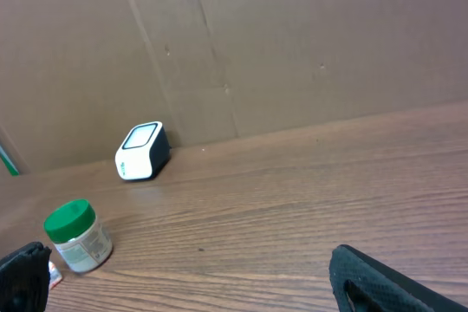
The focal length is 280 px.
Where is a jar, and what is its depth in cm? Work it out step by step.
Pixel: (74, 230)
Endpoints: (61, 206), (97, 266)
Size in the image = √((97 - 61)² + (266 - 206)²) = 70 px
Real size ≈ 10.0 cm
Distance from the camera = focal length × real size / size in the image = 280 × 10.0 / 70 = 40.0 cm
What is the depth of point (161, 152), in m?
0.63
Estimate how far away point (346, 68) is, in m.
0.52
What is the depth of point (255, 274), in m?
0.30
